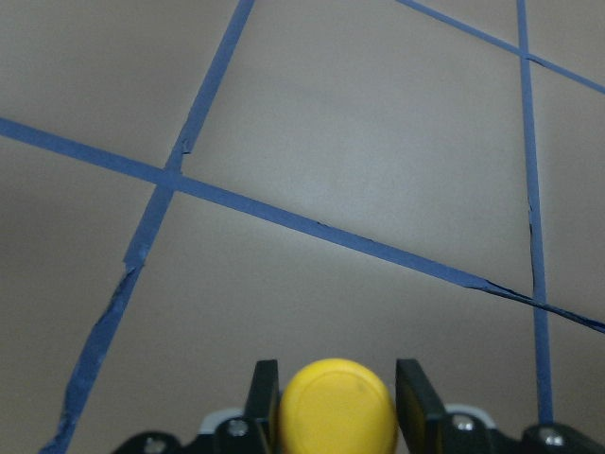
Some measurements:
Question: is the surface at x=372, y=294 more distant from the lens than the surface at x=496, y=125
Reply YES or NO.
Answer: NO

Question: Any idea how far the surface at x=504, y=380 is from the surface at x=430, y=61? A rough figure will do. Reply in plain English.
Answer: 24 centimetres

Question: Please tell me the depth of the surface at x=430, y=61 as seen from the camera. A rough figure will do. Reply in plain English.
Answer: 35 centimetres from the camera.

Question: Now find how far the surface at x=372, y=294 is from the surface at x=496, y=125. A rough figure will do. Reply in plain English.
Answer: roughly 19 centimetres

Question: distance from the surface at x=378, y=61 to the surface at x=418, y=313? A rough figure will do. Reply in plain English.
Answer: Looks like 19 centimetres.

